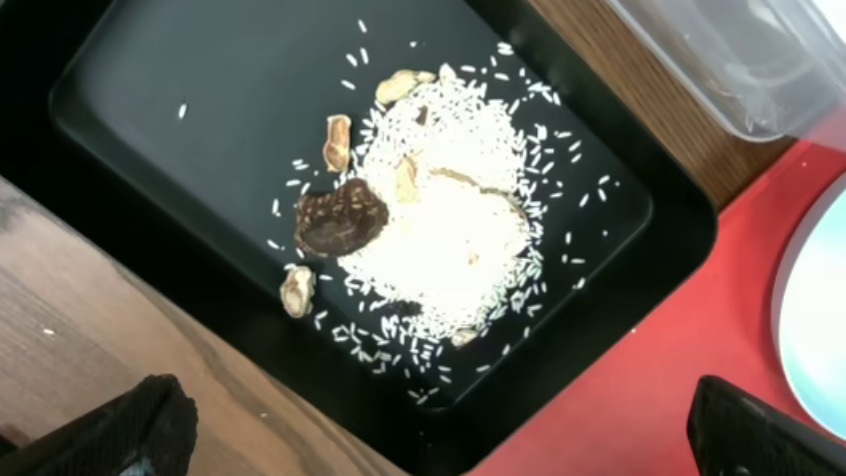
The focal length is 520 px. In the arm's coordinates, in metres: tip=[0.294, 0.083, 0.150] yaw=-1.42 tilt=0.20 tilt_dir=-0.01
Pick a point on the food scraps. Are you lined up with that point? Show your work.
Food scraps: at (442, 235)
Going straight down, the gripper lands at: (430, 210)
Error right in the picture ~ 0.005 m
Error up in the picture ~ -0.013 m
Picture right, in the arm's axes = (cos(yaw), sin(yaw)) = (cos(-1.42), sin(-1.42)) = (0.150, -0.989)
Picture up, in the arm's axes = (-sin(yaw), cos(yaw)) = (0.989, 0.150)
Move = error right * picture right + error up * picture up = 0.005 * (0.150, -0.989) + (-0.013) * (0.989, 0.150) = (-0.012, -0.007) m
Goal = tip + move = (0.294, 0.083) + (-0.012, -0.007) = (0.282, 0.076) m
Length of the move = sqrt((-0.012)**2 + (-0.007)**2) = 0.014 m
Lined up (within 0.02 m)? 0.014 < 0.02, so yes
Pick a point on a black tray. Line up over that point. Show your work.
Black tray: at (170, 75)
Going straight down, the gripper lands at: (430, 210)
Error right in the picture ~ -0.116 m
Error up in the picture ~ 0.060 m
Picture right, in the arm's axes = (cos(yaw), sin(yaw)) = (cos(-1.42), sin(-1.42)) = (0.150, -0.989)
Picture up, in the arm's axes = (-sin(yaw), cos(yaw)) = (0.989, 0.150)
Move = error right * picture right + error up * picture up = -0.116 * (0.150, -0.989) + 0.060 * (0.989, 0.150) = (0.042, 0.124) m
Goal = tip + move = (0.294, 0.083) + (0.042, 0.124) = (0.336, 0.207) m
Length of the move = sqrt(0.042**2 + 0.124**2) = 0.131 m
Lined up before the move (within 0.02 m)? 0.131 >= 0.02, so no
